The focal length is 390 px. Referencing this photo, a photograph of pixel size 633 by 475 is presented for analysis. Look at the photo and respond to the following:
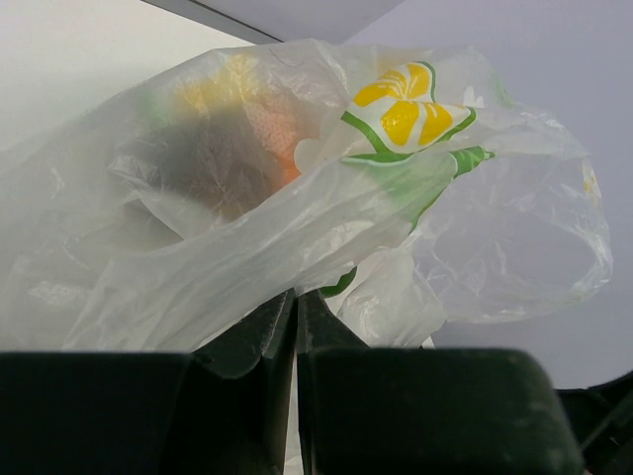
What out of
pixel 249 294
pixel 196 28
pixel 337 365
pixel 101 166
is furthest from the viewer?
pixel 196 28

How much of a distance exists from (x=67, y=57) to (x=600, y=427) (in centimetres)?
44.2

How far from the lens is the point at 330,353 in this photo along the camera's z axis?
0.116ft

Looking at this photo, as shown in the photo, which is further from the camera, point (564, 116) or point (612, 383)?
point (564, 116)

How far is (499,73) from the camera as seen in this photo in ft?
1.606

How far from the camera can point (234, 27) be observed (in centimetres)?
43.0

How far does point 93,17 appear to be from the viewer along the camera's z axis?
272 millimetres

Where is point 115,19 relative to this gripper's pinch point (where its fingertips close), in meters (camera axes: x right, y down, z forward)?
(-0.143, -0.186, 0.139)

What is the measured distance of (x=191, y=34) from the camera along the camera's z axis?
361mm

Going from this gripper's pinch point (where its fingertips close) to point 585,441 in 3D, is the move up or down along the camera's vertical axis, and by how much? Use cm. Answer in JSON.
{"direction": "down", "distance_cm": 12.6}

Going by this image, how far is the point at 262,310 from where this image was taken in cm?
10.9

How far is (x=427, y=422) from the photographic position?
0.031 metres

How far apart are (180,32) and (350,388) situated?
15.61 inches

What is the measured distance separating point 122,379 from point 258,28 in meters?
0.511

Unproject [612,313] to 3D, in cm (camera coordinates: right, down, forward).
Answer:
(39.7, 9.2, 50.4)

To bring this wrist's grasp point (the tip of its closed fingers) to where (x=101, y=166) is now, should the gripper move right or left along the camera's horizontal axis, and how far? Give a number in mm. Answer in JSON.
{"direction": "left", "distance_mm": 119}

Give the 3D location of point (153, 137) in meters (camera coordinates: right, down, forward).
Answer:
(-0.092, -0.062, 0.224)

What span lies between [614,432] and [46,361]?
14.42 inches

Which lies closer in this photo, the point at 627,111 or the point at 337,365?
the point at 337,365

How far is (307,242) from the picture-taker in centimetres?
12.6

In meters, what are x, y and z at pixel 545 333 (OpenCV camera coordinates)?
(0.334, 0.129, 0.547)

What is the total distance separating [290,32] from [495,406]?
0.549m

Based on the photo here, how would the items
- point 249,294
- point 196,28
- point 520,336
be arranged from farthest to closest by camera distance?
point 520,336 → point 196,28 → point 249,294

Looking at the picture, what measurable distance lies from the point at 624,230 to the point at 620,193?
0.153ft

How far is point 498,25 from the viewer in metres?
0.479

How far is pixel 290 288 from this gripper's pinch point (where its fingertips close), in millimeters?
20

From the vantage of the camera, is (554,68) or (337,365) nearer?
(337,365)
